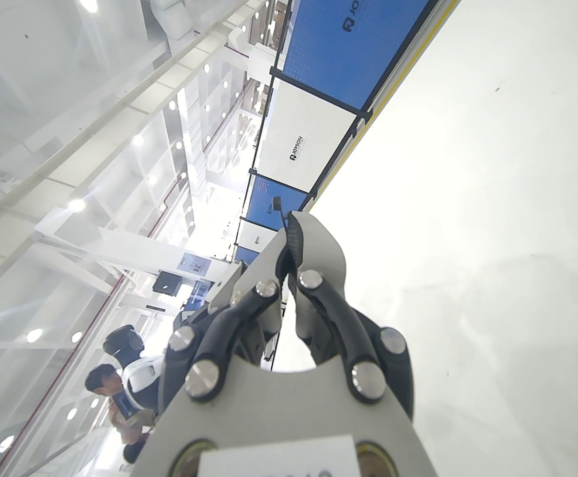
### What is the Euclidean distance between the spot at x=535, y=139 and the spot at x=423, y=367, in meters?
about 0.181 m

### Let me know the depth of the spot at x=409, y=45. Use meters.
about 1.675 m

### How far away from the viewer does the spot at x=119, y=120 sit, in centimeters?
about 508.0 cm

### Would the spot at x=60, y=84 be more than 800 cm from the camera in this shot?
no

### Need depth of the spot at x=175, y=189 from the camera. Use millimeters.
about 7161 mm

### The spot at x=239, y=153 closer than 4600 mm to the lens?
no

